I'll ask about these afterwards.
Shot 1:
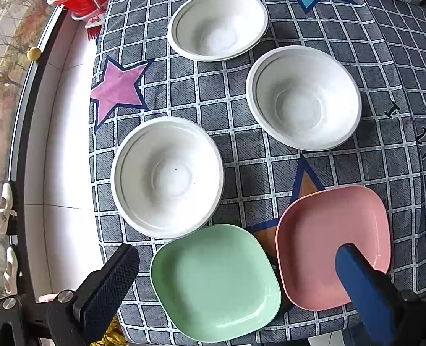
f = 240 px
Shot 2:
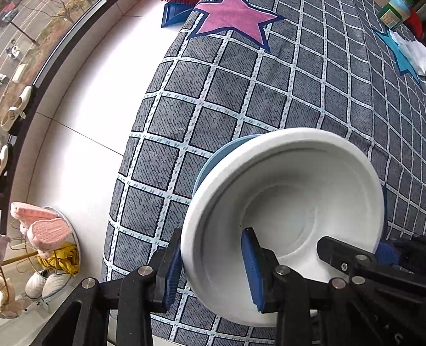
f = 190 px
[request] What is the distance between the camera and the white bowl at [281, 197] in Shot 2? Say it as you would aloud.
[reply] thirteen centimetres
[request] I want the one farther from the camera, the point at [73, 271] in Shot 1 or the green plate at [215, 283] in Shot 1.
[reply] the point at [73, 271] in Shot 1
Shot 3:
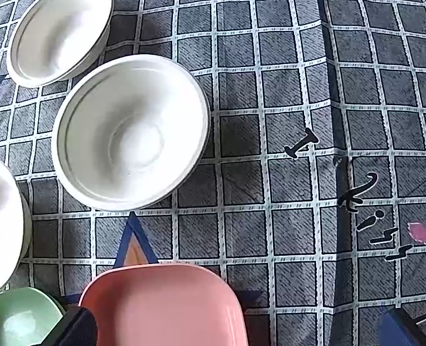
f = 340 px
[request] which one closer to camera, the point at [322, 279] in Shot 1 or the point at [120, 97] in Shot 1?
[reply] the point at [322, 279] in Shot 1
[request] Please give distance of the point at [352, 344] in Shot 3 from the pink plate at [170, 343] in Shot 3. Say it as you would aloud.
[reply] sixteen centimetres
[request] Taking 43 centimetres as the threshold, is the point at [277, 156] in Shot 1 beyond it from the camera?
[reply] no
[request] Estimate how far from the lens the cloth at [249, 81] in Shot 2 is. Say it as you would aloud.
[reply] eighteen centimetres
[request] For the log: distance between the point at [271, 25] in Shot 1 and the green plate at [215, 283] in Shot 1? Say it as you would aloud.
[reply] thirty-seven centimetres
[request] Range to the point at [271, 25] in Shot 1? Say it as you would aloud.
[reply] thirty centimetres
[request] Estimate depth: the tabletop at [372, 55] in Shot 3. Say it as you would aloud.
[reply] twenty-eight centimetres
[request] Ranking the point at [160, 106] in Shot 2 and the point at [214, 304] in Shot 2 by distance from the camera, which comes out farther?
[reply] the point at [160, 106] in Shot 2
